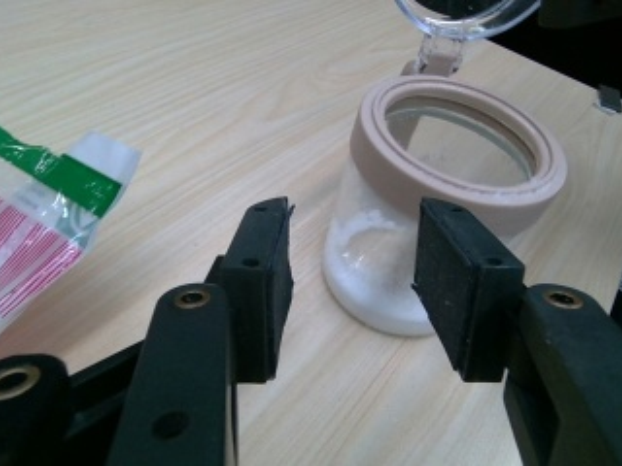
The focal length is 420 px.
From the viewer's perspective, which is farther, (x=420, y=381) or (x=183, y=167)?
(x=183, y=167)

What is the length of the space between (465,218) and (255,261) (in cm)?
5.0

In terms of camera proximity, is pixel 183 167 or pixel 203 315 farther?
pixel 183 167

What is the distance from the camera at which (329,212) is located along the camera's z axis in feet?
0.81

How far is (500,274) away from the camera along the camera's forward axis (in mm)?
75

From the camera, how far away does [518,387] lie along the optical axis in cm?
7.3

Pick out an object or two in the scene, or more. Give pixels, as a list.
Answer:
- jar (444, 195)

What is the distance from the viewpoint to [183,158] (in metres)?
0.26

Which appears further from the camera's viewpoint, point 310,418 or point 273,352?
point 310,418

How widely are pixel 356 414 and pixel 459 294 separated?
112mm

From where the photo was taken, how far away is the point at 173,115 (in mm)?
285

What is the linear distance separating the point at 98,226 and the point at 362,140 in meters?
0.09

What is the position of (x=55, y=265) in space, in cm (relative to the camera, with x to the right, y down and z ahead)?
(-7.2, 0.9, 12.0)

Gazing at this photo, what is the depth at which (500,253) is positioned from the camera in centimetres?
8.0

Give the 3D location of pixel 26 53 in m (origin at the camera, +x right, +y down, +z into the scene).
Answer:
(-0.206, -0.130, 0.309)

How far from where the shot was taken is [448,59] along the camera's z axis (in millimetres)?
185

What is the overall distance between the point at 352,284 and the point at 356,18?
35.0 centimetres

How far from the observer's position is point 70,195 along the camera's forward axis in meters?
0.13
